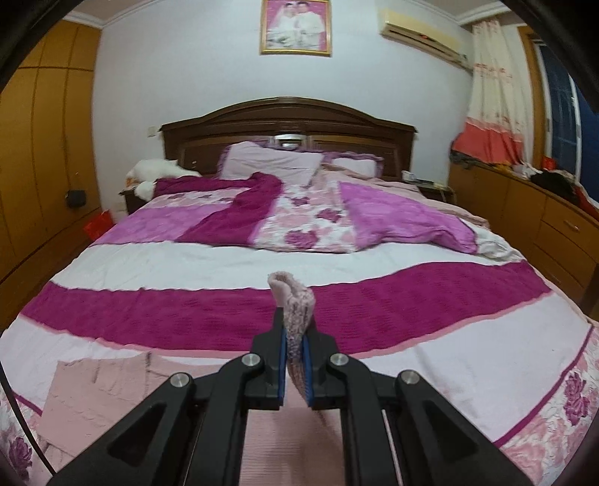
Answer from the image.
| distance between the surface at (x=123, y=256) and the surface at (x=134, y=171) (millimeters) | 1336 |
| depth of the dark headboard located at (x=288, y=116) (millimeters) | 1509 |
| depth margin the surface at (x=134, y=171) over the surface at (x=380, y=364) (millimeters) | 1194 |
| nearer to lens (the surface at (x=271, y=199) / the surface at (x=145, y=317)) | surface at (x=145, y=317) |
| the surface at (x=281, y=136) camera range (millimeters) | 1561 |
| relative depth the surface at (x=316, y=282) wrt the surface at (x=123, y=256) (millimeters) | -129 |
